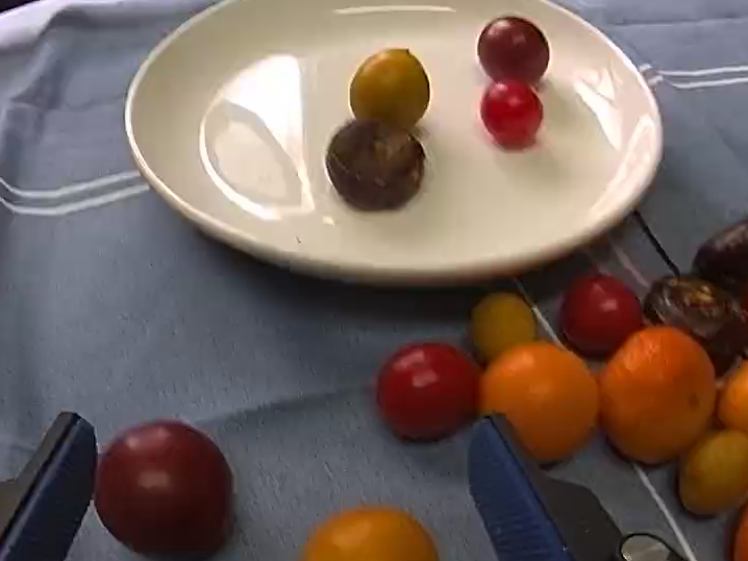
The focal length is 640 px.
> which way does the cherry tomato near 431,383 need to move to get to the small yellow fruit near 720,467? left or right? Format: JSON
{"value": "right"}
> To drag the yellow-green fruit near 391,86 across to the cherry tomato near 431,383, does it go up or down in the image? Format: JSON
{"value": "down"}
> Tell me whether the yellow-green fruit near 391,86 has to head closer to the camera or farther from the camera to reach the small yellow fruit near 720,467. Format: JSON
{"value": "closer"}
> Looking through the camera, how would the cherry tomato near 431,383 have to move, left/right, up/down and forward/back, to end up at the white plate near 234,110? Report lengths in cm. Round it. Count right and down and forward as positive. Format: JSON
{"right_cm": -7, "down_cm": -11, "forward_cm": 14}
